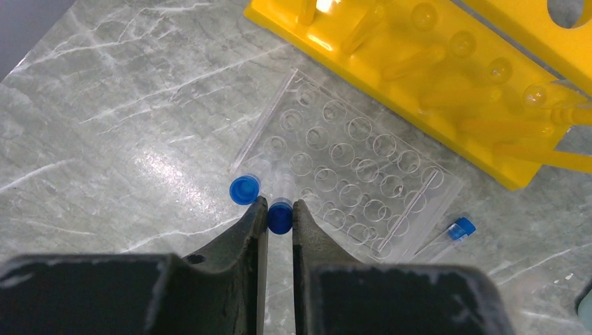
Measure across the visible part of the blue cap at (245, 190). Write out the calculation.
Physical size: about 1.5 cm
Opposite edges: (229, 190), (259, 190)
Apparent size = 259 - 229 = 30 px
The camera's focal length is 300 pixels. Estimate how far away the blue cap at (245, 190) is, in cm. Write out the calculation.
Distance from the camera = focal length * physical size / apparent size = 300 * 1.5 / 30 = 15.0 cm
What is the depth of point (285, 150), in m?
0.219
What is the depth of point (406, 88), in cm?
20.1
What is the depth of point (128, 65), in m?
0.206
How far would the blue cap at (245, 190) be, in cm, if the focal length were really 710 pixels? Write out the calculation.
Distance from the camera = focal length * physical size / apparent size = 710 * 1.5 / 30 = 35.5 cm
